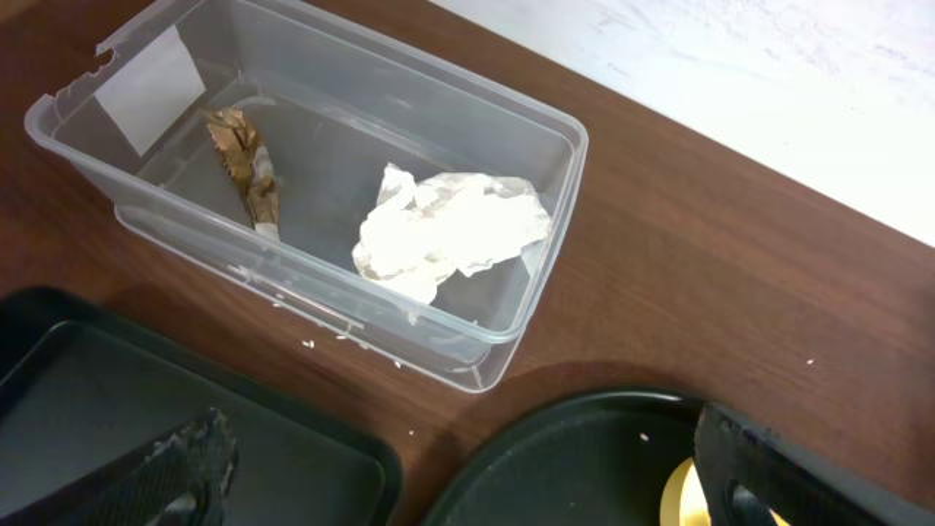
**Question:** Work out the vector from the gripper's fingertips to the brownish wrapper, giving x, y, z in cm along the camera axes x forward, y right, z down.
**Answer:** (29.1, -18.8, -13.1)

